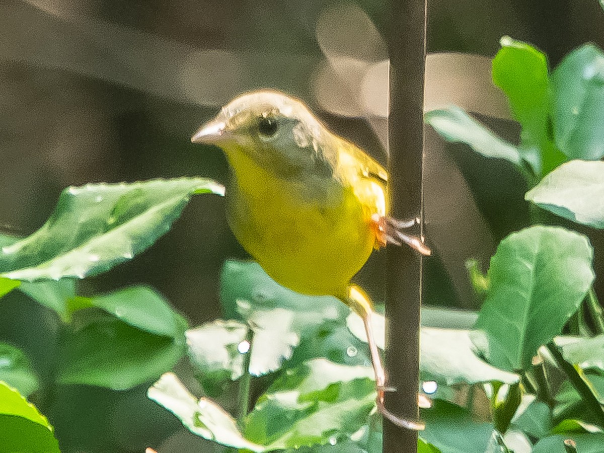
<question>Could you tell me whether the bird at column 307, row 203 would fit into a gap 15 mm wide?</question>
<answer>no</answer>
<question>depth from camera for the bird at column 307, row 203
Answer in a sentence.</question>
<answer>The bird at column 307, row 203 has a depth from the camera of 275 mm.</answer>
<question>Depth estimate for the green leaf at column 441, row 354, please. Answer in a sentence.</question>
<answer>The z-distance from the camera to the green leaf at column 441, row 354 is 254 mm.</answer>
